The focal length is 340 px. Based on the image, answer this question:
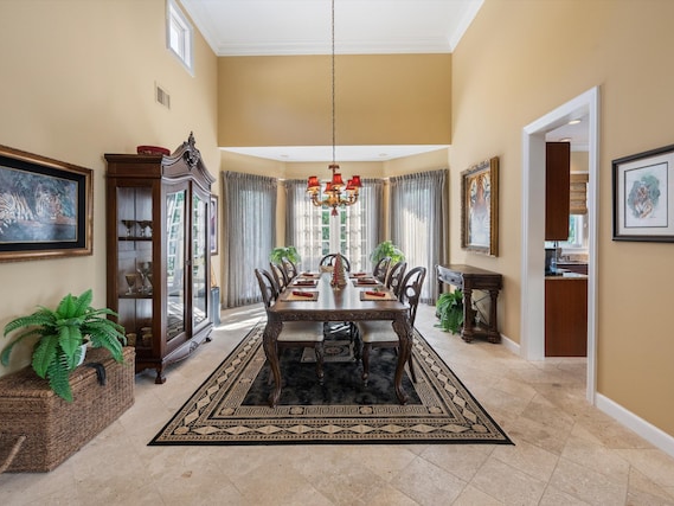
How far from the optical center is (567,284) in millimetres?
3430

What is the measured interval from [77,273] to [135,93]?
1.87 meters

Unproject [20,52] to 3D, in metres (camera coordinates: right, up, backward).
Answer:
(-1.92, 1.21, -2.02)

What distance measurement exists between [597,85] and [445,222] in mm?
3474

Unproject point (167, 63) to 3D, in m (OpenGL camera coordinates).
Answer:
(-1.98, 2.21, -3.90)

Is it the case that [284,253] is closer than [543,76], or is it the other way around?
[543,76]

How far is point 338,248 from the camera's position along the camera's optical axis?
677 cm

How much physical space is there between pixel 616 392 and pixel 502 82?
132 inches

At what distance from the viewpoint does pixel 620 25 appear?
90.1 inches

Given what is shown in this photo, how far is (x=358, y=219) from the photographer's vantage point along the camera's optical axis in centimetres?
674

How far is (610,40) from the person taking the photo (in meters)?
2.37

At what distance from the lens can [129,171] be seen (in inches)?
111

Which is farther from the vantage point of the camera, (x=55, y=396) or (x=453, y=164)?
(x=453, y=164)

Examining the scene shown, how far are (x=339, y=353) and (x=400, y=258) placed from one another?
290cm

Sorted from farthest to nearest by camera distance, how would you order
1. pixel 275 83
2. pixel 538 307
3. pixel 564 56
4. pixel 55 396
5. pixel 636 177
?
1. pixel 275 83
2. pixel 538 307
3. pixel 564 56
4. pixel 636 177
5. pixel 55 396

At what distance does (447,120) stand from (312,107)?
7.37ft

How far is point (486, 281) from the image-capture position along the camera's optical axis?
392 cm

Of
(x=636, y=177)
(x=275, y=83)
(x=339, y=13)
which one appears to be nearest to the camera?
(x=636, y=177)

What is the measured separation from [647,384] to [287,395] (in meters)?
2.41

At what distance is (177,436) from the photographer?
2110 mm

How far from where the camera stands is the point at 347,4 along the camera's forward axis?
4494mm

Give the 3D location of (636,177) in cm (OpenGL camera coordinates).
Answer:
(191, 48, -216)

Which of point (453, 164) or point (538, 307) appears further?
point (453, 164)
